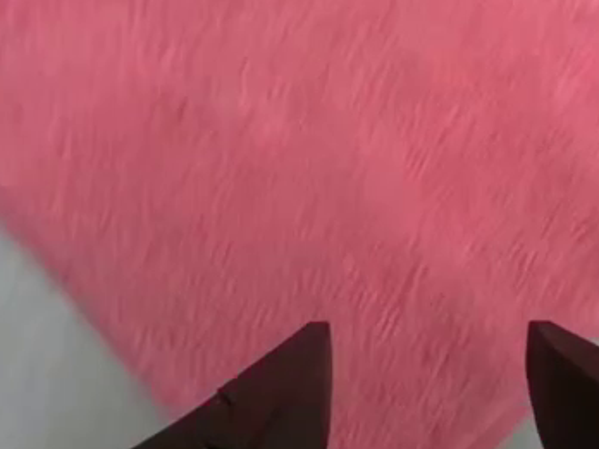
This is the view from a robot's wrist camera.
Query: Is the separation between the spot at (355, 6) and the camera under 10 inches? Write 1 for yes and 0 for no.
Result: 1
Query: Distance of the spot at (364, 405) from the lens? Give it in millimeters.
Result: Its depth is about 131 millimeters.
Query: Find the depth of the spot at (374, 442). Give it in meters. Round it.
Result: The depth is 0.13 meters.
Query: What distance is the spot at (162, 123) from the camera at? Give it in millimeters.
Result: Maybe 142 millimeters.
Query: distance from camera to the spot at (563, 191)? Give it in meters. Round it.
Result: I'd say 0.14 meters.
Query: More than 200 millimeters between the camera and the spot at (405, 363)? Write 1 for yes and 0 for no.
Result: 0
